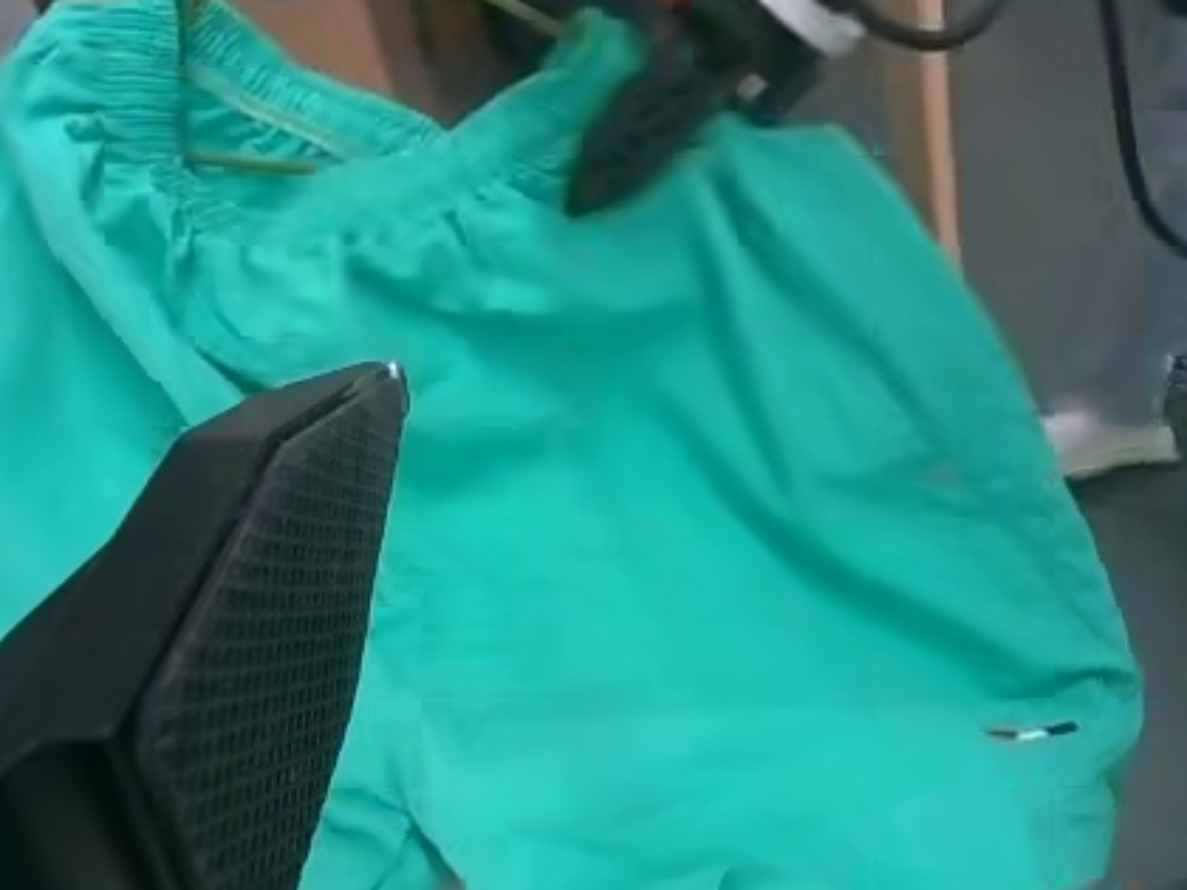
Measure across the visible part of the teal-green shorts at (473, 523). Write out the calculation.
Actual span ≈ 23.0 cm
Edges: (445, 877), (509, 92)
Span in the image = √((509 − 445)² + (877 − 92)²) = 788 px
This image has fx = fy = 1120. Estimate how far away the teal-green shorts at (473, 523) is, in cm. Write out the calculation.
Depth = focal length × actual span / span in the image = 1120 × 23.0 / 788 = 32.7 cm
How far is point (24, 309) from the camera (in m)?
0.321
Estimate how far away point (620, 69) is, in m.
0.349
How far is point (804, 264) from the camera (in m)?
0.360
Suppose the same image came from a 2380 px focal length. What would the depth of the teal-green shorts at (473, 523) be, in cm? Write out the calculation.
Depth = focal length × actual span / span in the image = 2380 × 23.0 / 788 = 69.5 cm
